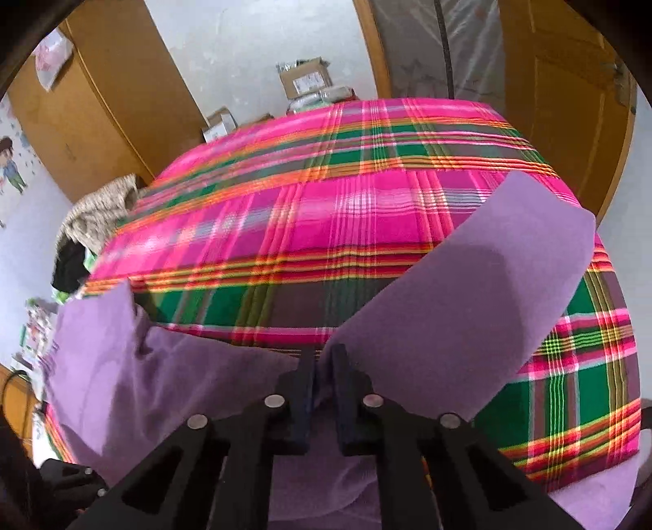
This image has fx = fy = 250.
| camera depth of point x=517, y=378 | 10 centimeters. |
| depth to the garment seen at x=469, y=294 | 13 centimeters. |
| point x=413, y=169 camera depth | 23 centimeters. |
